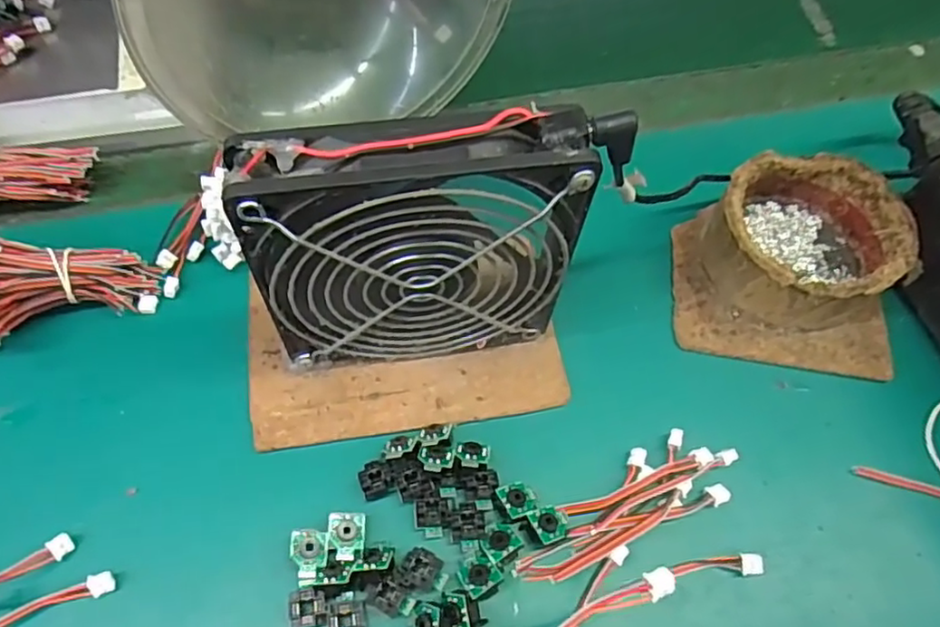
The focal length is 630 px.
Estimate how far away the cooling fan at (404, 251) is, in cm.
24.7
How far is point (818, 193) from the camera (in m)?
0.29
